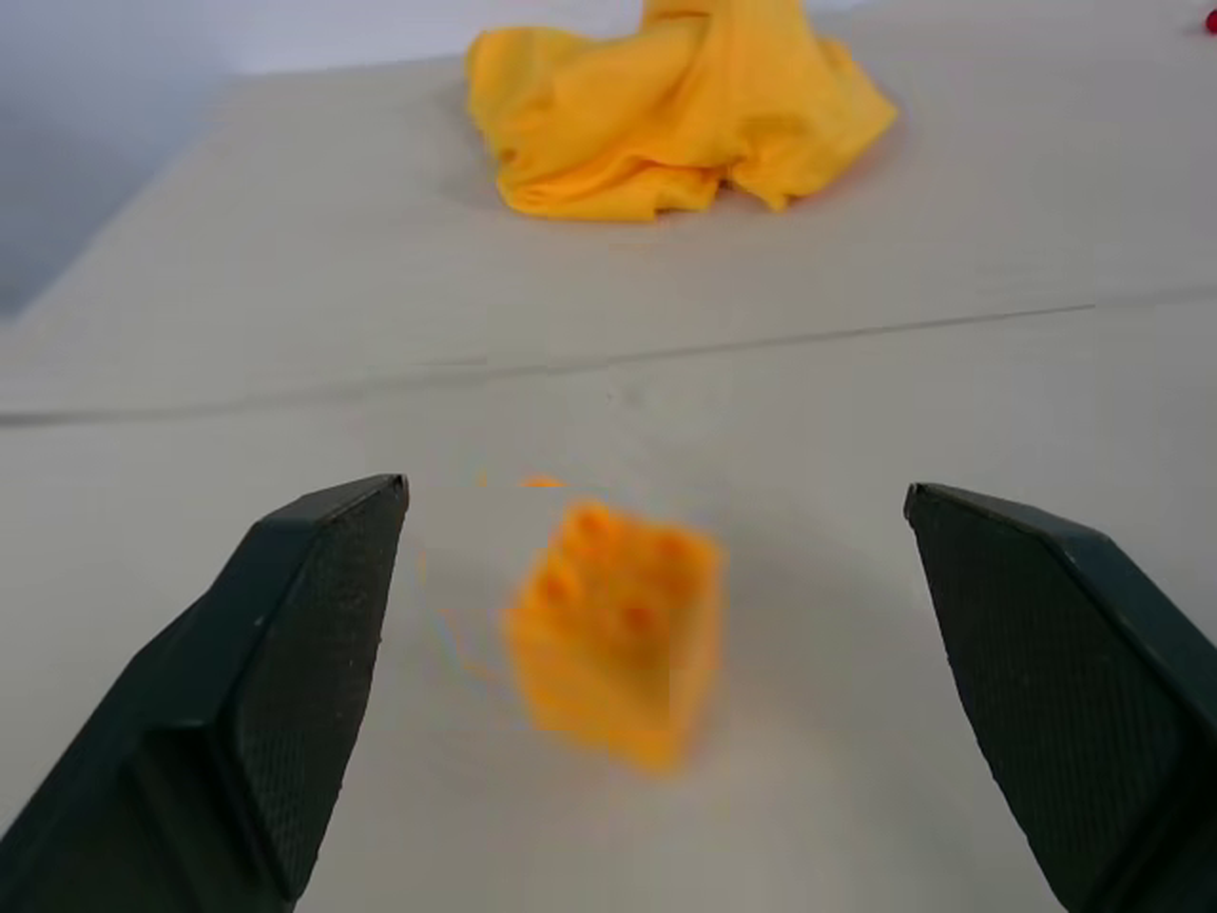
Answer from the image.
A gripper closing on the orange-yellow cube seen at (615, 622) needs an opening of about 2 inches.
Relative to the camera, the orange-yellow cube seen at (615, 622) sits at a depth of 7 inches.
